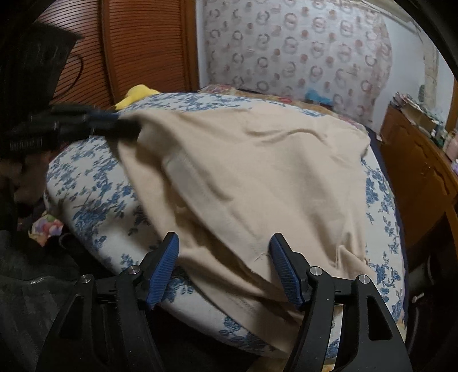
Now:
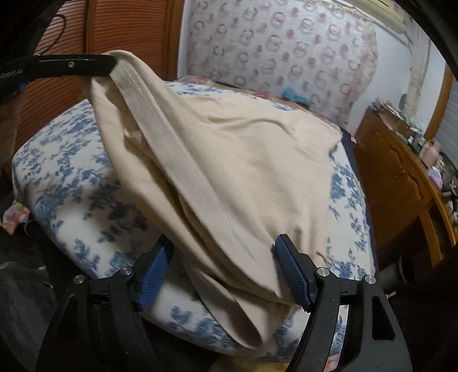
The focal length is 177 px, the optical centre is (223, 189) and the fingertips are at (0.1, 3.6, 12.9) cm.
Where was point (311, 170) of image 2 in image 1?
[346, 178]
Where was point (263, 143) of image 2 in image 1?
[302, 155]
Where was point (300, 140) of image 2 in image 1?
[333, 148]
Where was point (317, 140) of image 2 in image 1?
[349, 146]
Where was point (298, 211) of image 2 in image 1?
[344, 219]
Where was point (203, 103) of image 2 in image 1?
[237, 114]
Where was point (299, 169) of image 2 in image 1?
[335, 178]
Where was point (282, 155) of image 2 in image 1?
[317, 165]
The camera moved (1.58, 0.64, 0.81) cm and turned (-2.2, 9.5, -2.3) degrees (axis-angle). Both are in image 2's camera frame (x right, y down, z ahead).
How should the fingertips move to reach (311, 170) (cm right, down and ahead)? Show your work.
In image 1: (346, 178)
Lens distortion: too large to triangulate
Depth ~ 17.8 cm
Right of the camera ~ 9.6 cm
Down from the camera ~ -2.1 cm
Offset = (right, down, depth) - fingertips = (9.6, -2.1, 17.8) - (0.1, 3.6, 12.9) = (9.5, -5.7, 4.9) cm
Between the fingers? no
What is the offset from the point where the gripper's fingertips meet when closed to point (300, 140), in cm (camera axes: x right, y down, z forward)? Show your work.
In image 1: (333, 148)
Lens distortion: too large to triangulate
Depth ~ 22.4 cm
Right of the camera ~ 10.6 cm
Down from the camera ~ -6.8 cm
Offset = (right, down, depth) - fingertips = (10.6, -6.8, 22.4) - (0.1, 3.6, 12.9) = (10.5, -10.4, 9.5) cm
Between the fingers? no
